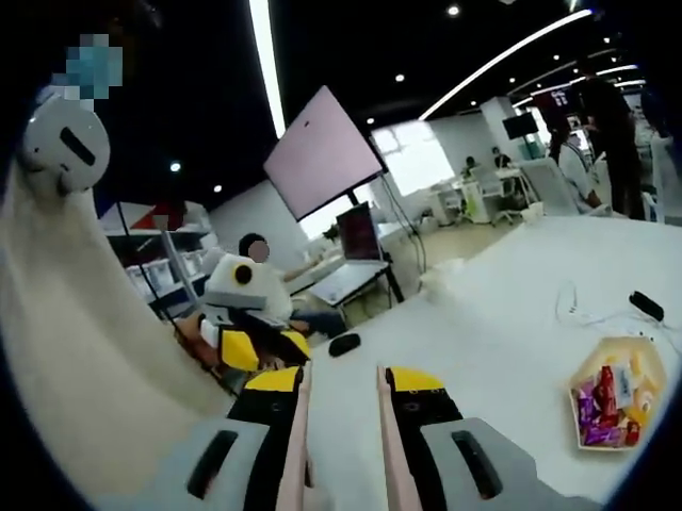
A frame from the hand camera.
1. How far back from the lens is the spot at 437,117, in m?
Depth: 4.617 metres.
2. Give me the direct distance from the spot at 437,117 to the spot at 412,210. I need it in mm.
2731 millimetres or so.
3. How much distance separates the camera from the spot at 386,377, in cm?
The camera is 9.4 centimetres from the spot at 386,377.
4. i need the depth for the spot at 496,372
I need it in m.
Around 0.304 metres.
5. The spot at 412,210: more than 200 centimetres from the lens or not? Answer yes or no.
yes
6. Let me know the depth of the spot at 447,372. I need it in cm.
It's 37.5 centimetres away.
